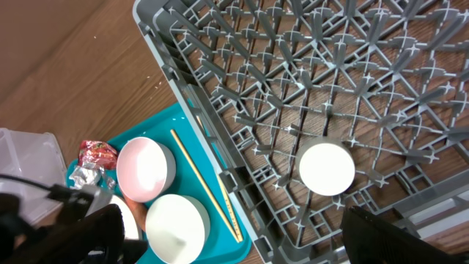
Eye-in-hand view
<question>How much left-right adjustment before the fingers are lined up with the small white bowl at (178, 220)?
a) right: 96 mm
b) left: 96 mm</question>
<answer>b) left: 96 mm</answer>
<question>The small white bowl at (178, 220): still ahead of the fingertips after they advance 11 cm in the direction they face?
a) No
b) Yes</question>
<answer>b) Yes</answer>
